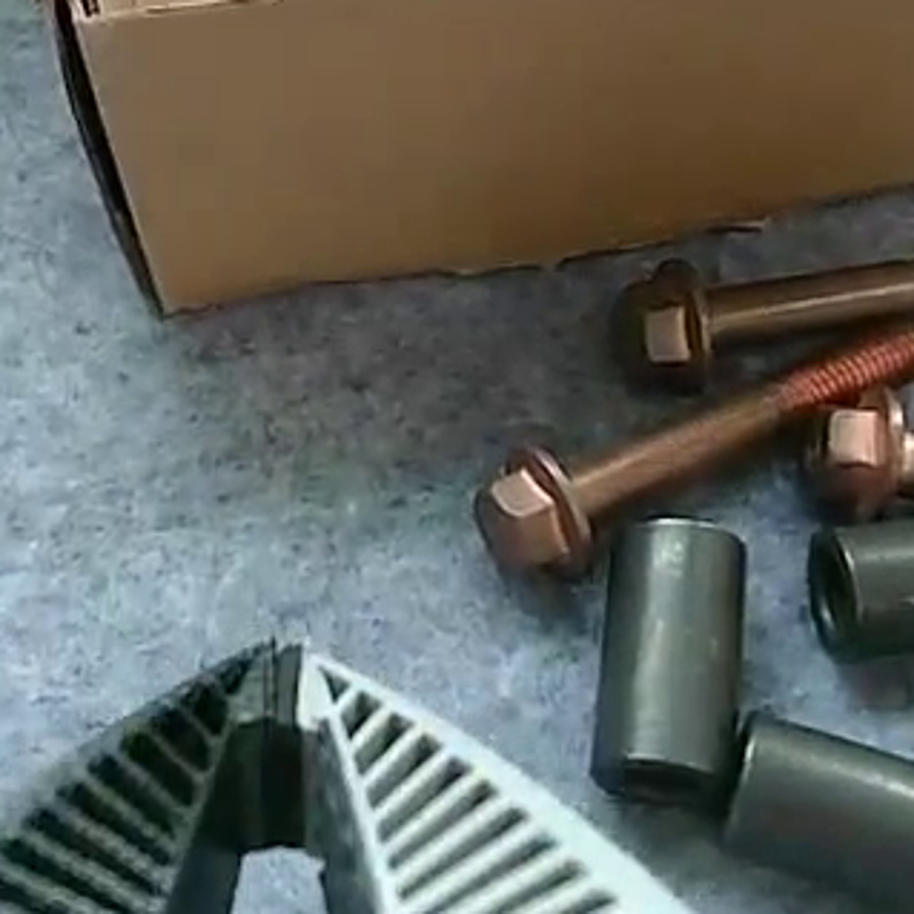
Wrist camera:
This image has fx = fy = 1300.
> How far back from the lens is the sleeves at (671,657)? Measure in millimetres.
155 mm
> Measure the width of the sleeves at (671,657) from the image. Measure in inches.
0.6 in
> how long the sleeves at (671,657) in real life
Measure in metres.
0.035 m
